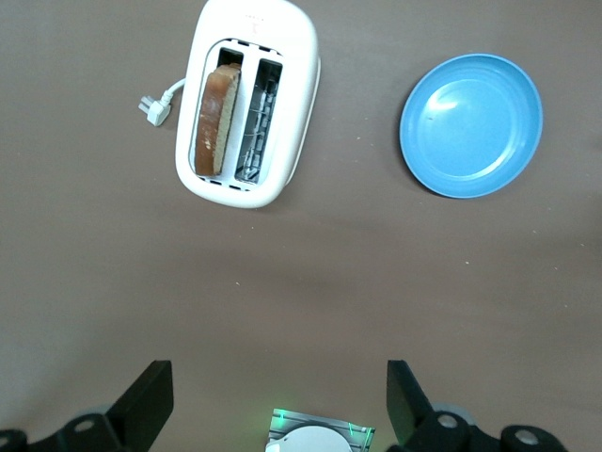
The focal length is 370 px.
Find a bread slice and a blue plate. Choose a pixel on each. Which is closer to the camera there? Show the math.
Bread slice: pixel (220, 87), depth ≈ 32.3 cm
Blue plate: pixel (473, 115), depth ≈ 52.3 cm
Depths: 32.3 < 52.3
Answer: bread slice
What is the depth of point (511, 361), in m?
0.640
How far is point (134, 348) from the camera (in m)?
0.651
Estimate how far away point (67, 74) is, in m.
0.526
